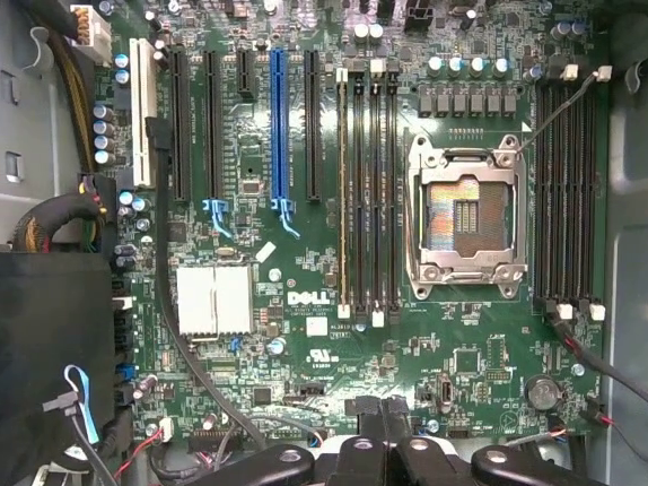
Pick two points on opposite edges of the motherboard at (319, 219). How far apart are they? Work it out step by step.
Physical size ≈ 31.1 cm
Edge pixels: (119, 219), (604, 219)
Size in pixels = 604 − 119 = 485 px
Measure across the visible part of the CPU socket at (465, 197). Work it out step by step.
Physical size ≈ 8.5 cm
Edge pixels: (465, 148), (465, 284)
Size in pixels = 284 − 148 = 136 px
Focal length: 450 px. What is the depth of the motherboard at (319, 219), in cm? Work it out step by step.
Depth = focal length × physical size ÷ size in pixels = 450 × 31.1 ÷ 485 = 28.9 cm
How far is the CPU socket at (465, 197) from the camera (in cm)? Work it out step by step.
Depth = focal length × physical size ÷ size in pixels = 450 × 8.5 ÷ 136 = 28.1 cm
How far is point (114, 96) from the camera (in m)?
0.273
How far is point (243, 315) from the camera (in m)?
0.277
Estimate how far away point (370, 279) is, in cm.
28.4
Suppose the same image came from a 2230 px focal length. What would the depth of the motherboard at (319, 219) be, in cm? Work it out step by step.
Depth = focal length × physical size ÷ size in pixels = 2230 × 31.1 ÷ 485 = 143.0 cm
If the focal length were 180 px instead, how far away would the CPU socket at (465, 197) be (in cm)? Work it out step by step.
Depth = focal length × physical size ÷ size in pixels = 180 × 8.5 ÷ 136 = 11.2 cm
